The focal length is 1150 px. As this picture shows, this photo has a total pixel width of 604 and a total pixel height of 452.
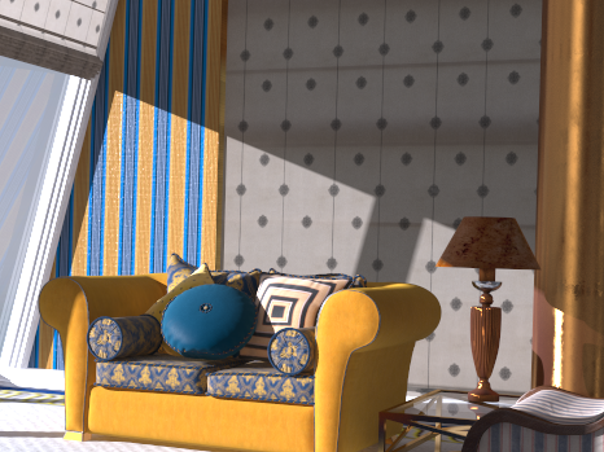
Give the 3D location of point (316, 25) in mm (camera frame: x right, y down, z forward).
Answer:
(94, -1314, 7562)

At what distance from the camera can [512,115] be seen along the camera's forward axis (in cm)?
708

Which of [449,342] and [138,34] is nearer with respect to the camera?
[449,342]

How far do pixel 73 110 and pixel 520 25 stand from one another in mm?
3121

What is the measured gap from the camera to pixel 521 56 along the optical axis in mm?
7076

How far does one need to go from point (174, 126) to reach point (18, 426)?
2613mm

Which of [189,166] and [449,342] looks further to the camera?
[189,166]

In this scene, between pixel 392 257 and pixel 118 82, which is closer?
pixel 392 257

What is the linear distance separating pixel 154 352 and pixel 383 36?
2710 mm

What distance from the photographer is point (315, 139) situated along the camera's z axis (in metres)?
7.54

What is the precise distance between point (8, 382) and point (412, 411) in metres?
3.84

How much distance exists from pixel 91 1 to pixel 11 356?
2.58 meters

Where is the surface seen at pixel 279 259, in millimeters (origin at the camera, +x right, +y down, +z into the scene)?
(-152, 223, 7604)

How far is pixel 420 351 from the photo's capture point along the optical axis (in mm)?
7243

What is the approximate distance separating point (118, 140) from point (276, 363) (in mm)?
3272

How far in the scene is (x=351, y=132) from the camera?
745 cm

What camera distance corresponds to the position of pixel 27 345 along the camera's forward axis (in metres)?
8.18

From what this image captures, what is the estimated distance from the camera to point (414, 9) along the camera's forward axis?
7.33m

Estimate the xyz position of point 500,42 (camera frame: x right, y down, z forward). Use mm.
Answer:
(1214, -1126, 7126)

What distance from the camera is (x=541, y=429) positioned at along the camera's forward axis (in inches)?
135

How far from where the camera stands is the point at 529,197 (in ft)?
23.1

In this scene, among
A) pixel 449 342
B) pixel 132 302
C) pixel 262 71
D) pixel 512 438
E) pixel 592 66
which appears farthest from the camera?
pixel 262 71

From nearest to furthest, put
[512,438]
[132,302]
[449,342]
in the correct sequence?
1. [512,438]
2. [132,302]
3. [449,342]
